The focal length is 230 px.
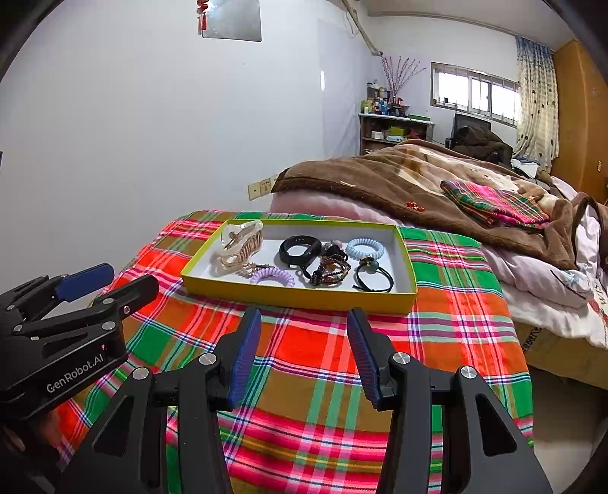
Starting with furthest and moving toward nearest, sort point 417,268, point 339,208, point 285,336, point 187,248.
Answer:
point 339,208
point 187,248
point 417,268
point 285,336

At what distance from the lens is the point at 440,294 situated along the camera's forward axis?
0.255m

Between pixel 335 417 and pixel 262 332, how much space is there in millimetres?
113

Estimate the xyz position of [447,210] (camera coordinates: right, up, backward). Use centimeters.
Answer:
(39.2, 12.1, -53.4)

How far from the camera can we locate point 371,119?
2062 mm

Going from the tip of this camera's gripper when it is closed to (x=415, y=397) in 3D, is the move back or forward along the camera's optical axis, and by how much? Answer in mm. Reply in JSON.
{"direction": "back", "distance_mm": 74}

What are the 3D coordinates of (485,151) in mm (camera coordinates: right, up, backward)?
(1668, 943, -1475)

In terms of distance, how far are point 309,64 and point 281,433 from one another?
1850 millimetres

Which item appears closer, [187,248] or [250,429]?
[250,429]

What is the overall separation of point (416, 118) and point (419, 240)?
2.302m

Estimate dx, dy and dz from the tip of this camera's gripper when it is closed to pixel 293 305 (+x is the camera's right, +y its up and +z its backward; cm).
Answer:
(-1.0, -1.9, -12.5)

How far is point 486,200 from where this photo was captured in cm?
57.5

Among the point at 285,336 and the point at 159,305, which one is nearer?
the point at 285,336

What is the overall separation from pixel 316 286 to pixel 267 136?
1231mm

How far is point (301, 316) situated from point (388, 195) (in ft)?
1.455

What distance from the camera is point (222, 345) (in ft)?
0.282

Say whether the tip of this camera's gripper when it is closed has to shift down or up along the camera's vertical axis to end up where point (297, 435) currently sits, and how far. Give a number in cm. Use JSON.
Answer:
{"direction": "down", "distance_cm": 10.4}

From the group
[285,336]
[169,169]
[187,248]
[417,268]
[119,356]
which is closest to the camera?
[119,356]

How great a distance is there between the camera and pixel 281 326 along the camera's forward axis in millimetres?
236

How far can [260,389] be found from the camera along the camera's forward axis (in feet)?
0.583

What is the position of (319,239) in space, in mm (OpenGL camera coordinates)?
(24, 23, -337)

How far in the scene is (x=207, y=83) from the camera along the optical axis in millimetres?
804

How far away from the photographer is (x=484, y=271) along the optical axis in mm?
281

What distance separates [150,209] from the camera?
84.5 centimetres

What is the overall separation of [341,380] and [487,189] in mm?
913

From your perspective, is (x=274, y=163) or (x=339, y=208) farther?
(x=274, y=163)

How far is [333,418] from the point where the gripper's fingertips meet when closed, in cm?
10.2
